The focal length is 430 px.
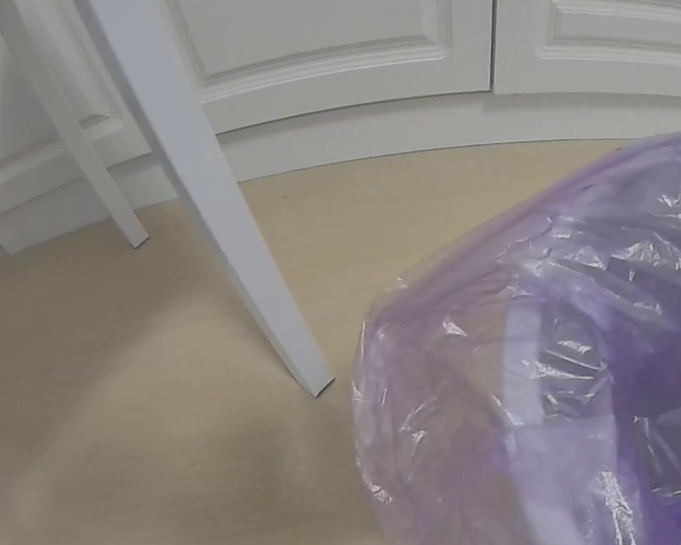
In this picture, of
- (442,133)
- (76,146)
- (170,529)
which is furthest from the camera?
(442,133)

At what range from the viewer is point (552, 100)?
52.4 cm

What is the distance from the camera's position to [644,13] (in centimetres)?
41.3

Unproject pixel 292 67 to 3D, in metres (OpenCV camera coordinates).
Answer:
(-0.061, -0.239, 0.510)

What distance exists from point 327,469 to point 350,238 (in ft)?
0.88

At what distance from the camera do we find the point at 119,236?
25.11 inches

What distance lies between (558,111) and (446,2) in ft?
0.69

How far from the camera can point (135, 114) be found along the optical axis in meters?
0.20

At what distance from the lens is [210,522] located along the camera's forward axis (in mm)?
325

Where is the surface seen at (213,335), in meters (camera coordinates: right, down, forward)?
(-0.136, 0.063, 0.461)

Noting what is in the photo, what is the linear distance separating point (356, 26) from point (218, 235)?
1.137 feet

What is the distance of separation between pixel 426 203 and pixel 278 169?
220 mm

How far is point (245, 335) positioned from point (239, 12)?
34.5 cm

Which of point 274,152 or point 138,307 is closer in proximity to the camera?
point 138,307

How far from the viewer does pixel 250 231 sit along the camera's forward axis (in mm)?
257

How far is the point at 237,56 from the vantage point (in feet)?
1.63

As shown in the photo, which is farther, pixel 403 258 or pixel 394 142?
pixel 394 142

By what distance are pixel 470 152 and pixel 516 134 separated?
0.226 feet

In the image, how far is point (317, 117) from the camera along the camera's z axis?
0.56 metres

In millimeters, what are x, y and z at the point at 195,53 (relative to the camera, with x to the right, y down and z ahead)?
(-169, -252, 492)

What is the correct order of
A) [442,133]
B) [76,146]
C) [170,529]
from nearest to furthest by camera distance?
[170,529]
[76,146]
[442,133]

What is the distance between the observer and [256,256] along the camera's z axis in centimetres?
26.9

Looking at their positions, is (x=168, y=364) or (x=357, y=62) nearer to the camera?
(x=168, y=364)
